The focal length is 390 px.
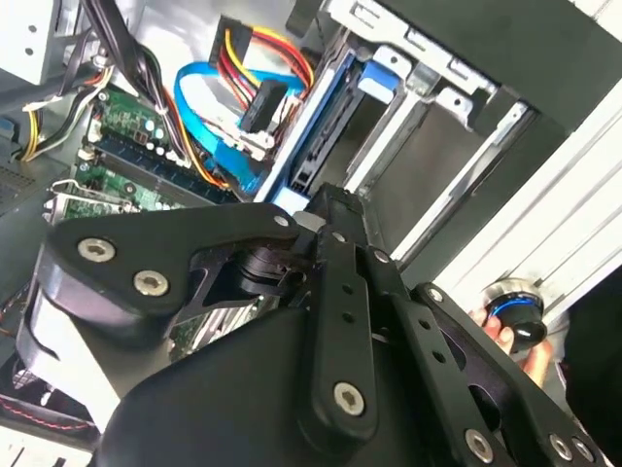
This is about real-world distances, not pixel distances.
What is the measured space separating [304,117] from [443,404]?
0.505ft

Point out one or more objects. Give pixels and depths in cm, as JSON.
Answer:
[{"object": "blue-ringed button", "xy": [515, 315], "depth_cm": 40.0}]

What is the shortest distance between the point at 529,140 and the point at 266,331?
152 mm

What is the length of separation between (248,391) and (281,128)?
22.4 centimetres

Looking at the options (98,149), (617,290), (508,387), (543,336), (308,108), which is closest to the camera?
(508,387)

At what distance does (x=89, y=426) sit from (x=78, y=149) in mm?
244

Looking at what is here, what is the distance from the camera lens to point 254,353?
0.233 feet

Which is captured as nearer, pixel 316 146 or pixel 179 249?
pixel 179 249

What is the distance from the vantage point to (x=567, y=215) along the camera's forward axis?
1.264 feet

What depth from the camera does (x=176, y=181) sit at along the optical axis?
33.0 cm

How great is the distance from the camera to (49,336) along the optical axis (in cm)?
6.8

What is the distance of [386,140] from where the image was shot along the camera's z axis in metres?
0.190

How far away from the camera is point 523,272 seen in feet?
1.386

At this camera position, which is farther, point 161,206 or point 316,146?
point 161,206

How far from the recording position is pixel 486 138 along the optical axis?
0.582 feet

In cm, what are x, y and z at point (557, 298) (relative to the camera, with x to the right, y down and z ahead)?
(28.6, 7.7, 44.0)

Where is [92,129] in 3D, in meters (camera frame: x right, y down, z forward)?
(-0.181, -0.085, 0.320)

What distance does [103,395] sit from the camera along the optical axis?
62mm
